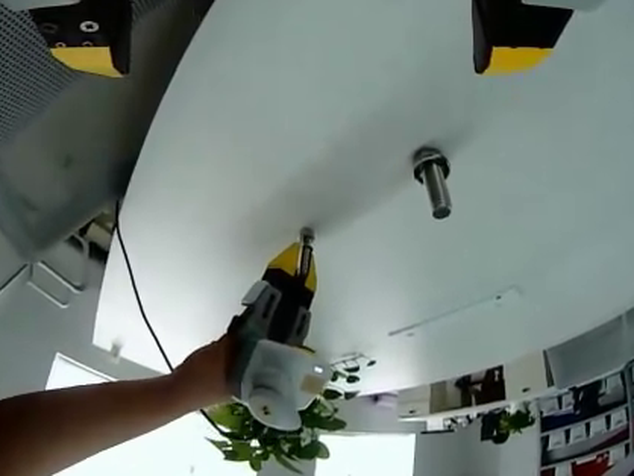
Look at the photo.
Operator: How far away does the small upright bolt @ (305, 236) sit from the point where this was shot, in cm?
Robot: About 38.1 cm.
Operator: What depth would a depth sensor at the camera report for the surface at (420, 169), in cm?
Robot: Estimated at 27.4 cm.
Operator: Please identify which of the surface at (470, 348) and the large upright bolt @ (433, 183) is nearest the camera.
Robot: Closer: the large upright bolt @ (433, 183)
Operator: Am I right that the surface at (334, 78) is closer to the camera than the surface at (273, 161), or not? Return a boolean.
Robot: True
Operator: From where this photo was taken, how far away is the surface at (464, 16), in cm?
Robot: It's about 17.0 cm away.
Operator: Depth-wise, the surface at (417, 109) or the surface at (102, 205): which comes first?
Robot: The surface at (417, 109) is in front.
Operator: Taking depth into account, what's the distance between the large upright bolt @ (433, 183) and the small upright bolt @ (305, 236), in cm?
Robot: 17.3 cm or so.
